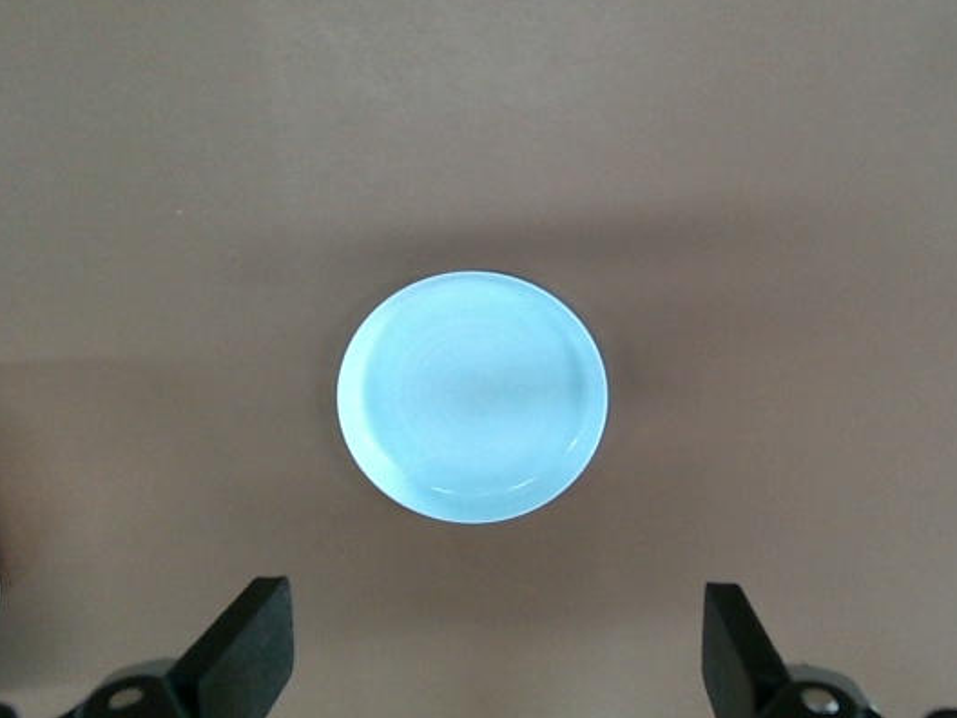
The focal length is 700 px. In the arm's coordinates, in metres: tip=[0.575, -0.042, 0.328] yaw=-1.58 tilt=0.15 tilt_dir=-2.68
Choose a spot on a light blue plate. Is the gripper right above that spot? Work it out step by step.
Light blue plate: pixel (472, 381)
Where the gripper would land: (497, 312)
Gap right in the image ≈ -0.020 m
Gap up in the image ≈ -0.049 m
Image right, in the arm's axes = (cos(yaw), sin(yaw)) = (cos(-1.58), sin(-1.58)) = (-0.009, -1.000)
Image up, in the arm's axes = (-sin(yaw), cos(yaw)) = (1.000, -0.009)
Move = gap right · image right + gap up · image up = -0.020 · (-0.009, -1.000) + (-0.049) · (1.000, -0.009) = (-0.049, 0.020) m
Target = tip + move = (0.575, -0.042) + (-0.049, 0.020) = (0.526, -0.022) m
Distance to move = √((-0.049)² + 0.020²) = 0.053 m
Lined up (within 0.02 m)? 0.053 ≥ 0.02, so no
